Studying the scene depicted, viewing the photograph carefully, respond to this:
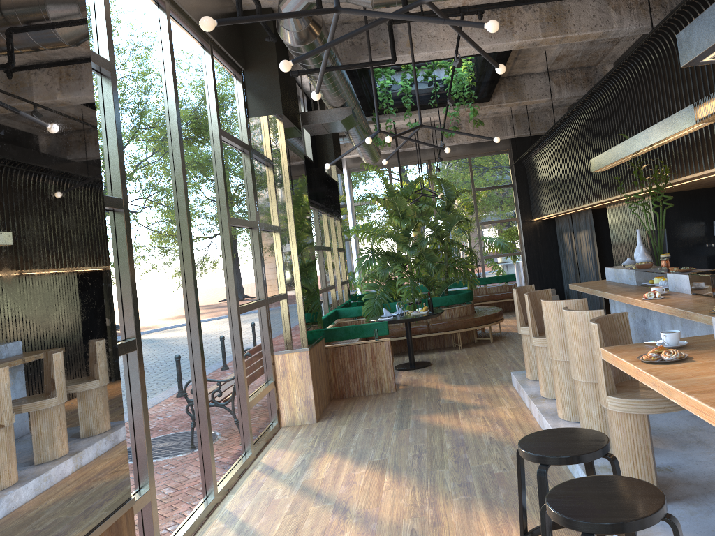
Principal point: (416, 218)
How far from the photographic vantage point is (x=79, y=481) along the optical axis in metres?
2.21

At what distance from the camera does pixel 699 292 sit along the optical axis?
470 centimetres

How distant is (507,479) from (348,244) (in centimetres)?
712

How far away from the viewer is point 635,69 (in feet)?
22.8

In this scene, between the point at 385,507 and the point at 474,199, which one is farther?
the point at 474,199

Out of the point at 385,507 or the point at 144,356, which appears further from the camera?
the point at 385,507

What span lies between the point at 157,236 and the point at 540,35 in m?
5.09

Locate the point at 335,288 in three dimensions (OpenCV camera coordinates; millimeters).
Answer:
(-1372, 1189, 10500)

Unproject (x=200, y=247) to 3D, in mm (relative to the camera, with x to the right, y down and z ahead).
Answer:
(-1717, 230, 4915)

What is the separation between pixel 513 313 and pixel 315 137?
6197 millimetres

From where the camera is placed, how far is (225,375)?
514 cm

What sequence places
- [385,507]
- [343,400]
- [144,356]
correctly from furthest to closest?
1. [343,400]
2. [385,507]
3. [144,356]

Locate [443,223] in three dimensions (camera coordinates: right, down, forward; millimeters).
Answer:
(476, 95, 11177)

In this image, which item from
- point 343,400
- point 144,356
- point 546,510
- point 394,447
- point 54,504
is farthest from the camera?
point 343,400

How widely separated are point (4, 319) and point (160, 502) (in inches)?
90.7

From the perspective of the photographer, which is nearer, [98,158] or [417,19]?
[98,158]

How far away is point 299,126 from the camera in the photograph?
7519 millimetres

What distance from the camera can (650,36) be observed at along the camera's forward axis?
6183 millimetres

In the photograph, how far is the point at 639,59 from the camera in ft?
22.2

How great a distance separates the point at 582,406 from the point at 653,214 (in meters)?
4.85

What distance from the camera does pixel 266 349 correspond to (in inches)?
253

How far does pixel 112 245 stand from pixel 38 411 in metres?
1.65

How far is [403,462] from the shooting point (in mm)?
4906
